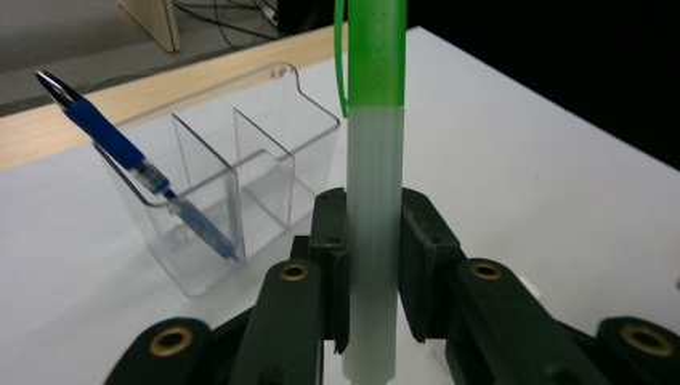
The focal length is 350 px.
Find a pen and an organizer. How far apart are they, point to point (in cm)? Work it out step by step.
Pen: at (84, 114), depth ≈ 15.7 cm
Organizer: at (239, 140), depth ≈ 23.4 cm
Gap in the image plane ≈ 4.9 cm
Depth gap = 23.4 − 15.7 = 7.7 cm
Distance = √(gap in the image plane² + depth gap²) = √(4.9² + 7.7²) = 9.1 cm
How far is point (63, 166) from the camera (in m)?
0.278
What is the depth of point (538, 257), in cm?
29.2
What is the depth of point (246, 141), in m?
0.231
